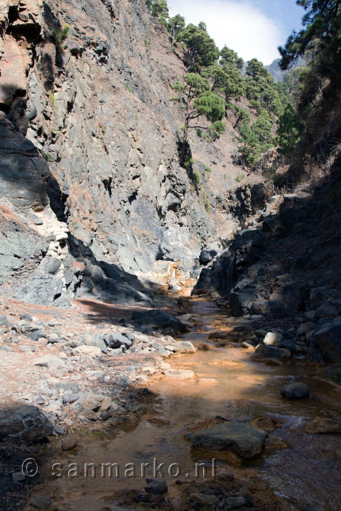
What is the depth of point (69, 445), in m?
3.21
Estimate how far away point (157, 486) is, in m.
2.59
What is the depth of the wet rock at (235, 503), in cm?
238.1
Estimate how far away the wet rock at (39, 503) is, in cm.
233.4
